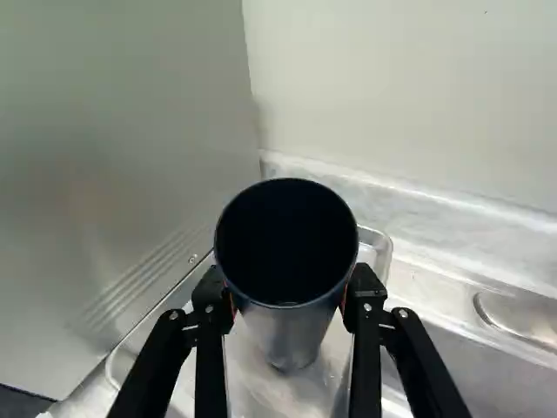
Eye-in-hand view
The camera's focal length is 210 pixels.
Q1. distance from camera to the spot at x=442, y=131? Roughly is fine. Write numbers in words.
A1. twenty-seven centimetres

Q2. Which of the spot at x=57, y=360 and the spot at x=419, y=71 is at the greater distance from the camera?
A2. the spot at x=419, y=71

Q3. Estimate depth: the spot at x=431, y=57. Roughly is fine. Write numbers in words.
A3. twenty-three centimetres

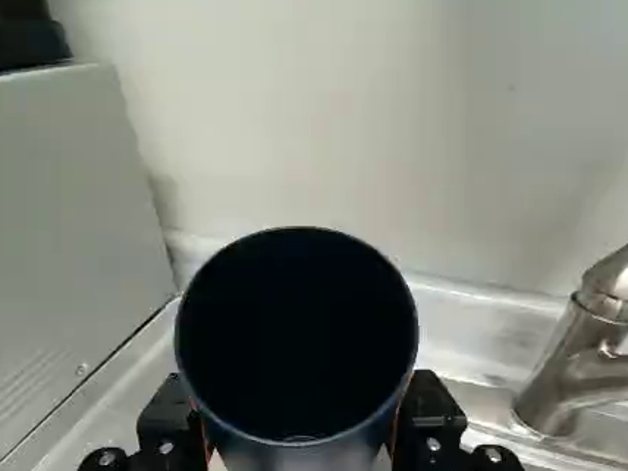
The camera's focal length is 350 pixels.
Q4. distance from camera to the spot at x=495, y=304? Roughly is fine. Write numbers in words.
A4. forty-one centimetres

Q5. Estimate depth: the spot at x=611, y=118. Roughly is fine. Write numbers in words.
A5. thirty-three centimetres

